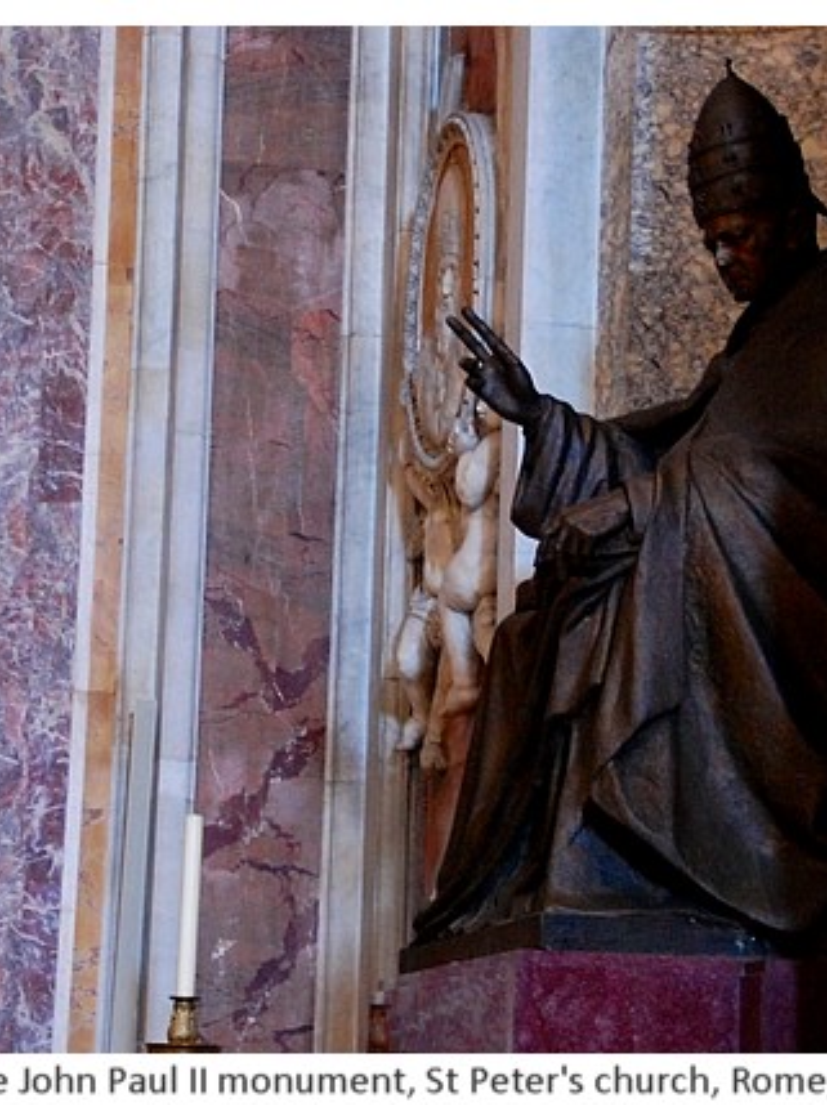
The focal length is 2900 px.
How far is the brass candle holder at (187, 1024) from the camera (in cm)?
639.8
